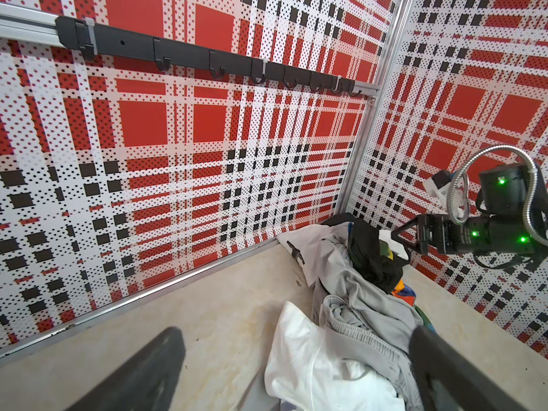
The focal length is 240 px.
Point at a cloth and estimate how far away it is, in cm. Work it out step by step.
Position in the image: (372, 321)
Endpoints: (327, 343), (392, 295)
Apparent span = √((392 − 327)² + (343 − 295)²) = 81 px
True span ≈ 14.6 cm
Distance = focal length × true span ÷ apparent span = 240 × 14.6 ÷ 81 = 43.3 cm
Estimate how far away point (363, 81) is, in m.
0.71
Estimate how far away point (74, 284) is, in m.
0.45
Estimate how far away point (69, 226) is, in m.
0.40
